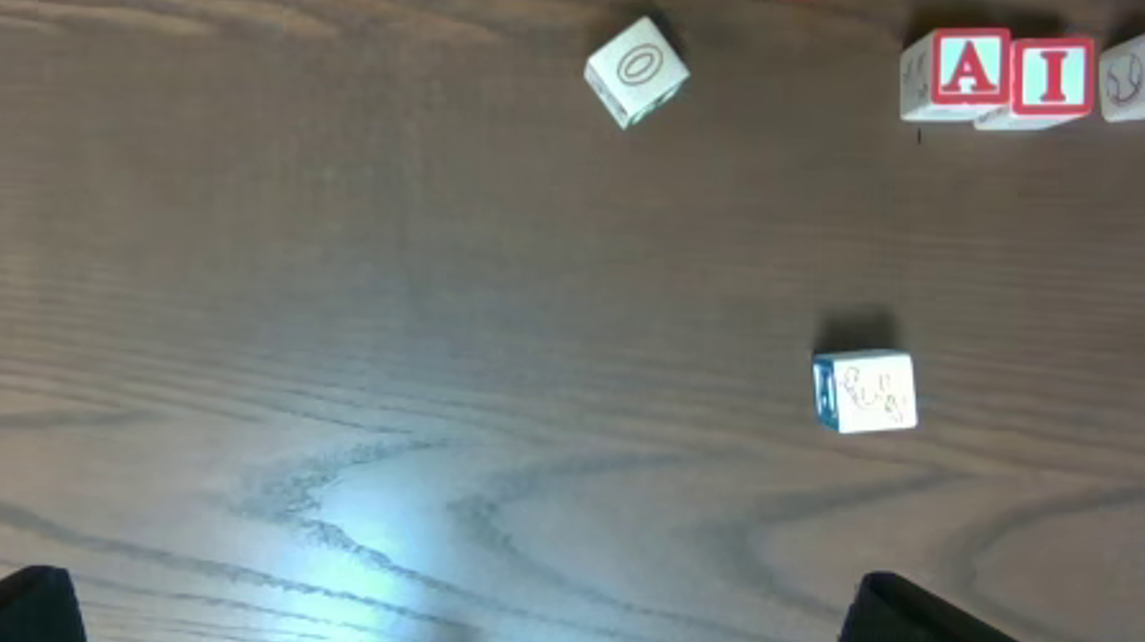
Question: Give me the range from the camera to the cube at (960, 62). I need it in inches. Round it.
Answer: Roughly 13 in.

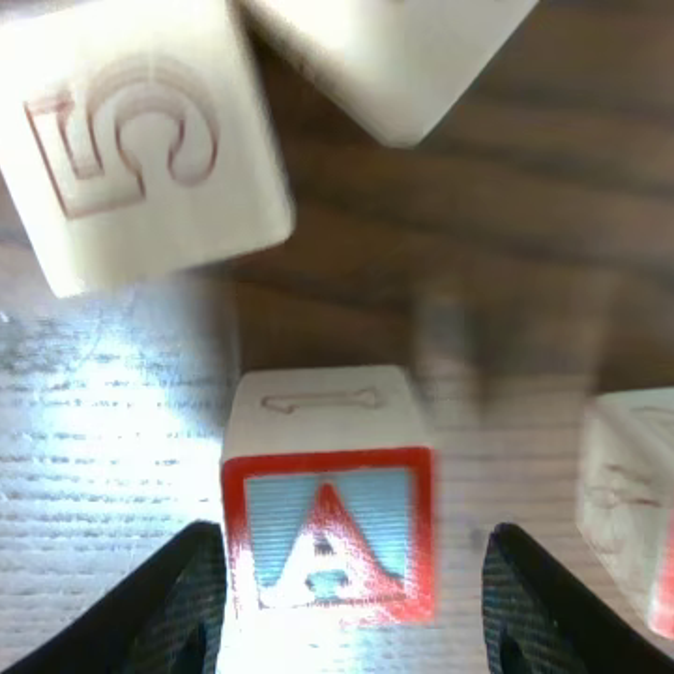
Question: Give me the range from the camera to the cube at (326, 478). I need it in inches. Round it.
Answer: Roughly 3 in.

